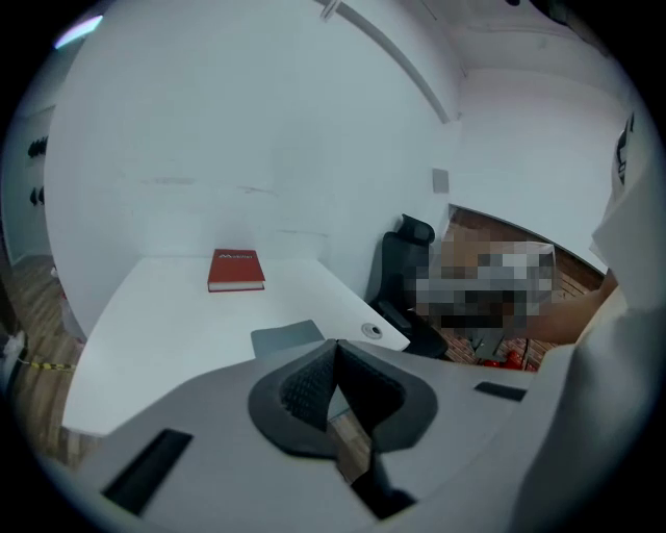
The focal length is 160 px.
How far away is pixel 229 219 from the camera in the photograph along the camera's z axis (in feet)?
1.746

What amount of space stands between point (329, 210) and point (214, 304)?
2.059 ft

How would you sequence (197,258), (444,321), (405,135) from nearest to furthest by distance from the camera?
(444,321) < (197,258) < (405,135)

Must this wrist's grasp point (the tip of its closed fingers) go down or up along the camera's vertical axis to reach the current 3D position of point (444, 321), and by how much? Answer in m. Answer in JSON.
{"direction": "down", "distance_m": 0.029}

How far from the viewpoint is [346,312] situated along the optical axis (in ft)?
1.600

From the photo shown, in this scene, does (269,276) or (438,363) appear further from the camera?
(269,276)

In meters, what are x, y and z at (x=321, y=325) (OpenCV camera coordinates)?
(-0.034, 0.167, 0.407)

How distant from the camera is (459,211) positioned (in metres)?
1.212

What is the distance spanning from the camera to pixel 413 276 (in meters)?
1.144

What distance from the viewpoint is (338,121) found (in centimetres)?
57.0

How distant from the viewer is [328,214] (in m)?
0.767

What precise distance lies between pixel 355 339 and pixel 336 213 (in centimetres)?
61.4

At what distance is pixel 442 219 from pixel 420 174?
1.559ft

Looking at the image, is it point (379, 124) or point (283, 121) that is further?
point (379, 124)

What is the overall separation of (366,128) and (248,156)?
60.0 centimetres

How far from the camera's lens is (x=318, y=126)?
54.3 centimetres

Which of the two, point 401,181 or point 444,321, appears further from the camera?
point 401,181

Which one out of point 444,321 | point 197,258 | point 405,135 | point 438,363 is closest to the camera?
point 438,363

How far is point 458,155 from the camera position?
97.6 centimetres

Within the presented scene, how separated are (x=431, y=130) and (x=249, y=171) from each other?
53.39 inches

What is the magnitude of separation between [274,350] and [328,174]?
28.14 inches

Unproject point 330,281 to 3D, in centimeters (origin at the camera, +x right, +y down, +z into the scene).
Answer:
(-1.4, 7.5, 65.5)

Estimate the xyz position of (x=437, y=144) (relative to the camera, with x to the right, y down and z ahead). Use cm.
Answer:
(87.9, -101.5, 99.2)

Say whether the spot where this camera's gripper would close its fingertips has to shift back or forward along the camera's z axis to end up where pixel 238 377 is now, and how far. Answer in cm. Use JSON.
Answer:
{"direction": "back", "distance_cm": 5.1}

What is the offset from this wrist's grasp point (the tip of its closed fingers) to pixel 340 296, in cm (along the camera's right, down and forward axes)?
(1.8, 6.7, 46.2)

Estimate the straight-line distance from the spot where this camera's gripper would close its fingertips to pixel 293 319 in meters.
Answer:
0.326

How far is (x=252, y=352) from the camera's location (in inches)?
10.73
